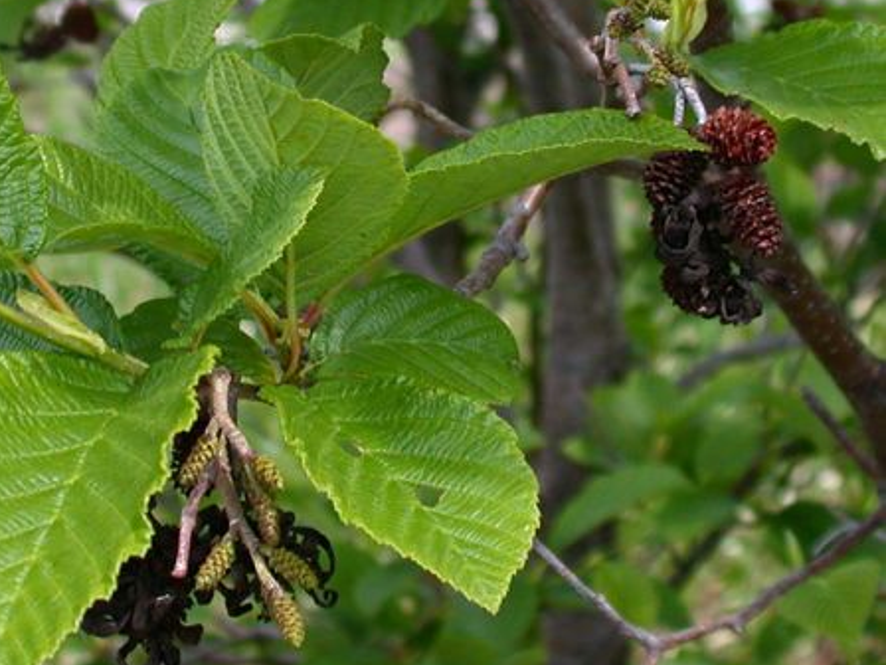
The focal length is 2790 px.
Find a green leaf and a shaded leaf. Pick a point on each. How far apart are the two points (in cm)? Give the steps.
Green leaf: pixel (26, 503), depth ≈ 43.7 cm
Shaded leaf: pixel (418, 475), depth ≈ 46.0 cm
Offset across the image ≈ 6.2 cm
Depth offset = 46.0 - 43.7 = 2.3 cm
Distance = √(offset across the image² + depth offset²) = √(6.2² + 2.3²) = 6.6 cm
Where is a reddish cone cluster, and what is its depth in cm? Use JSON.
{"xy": [714, 216], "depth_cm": 50.0}
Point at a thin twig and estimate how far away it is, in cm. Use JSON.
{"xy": [505, 242], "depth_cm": 54.3}
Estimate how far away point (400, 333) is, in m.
0.50
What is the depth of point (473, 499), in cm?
45.9
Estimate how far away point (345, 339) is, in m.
0.51
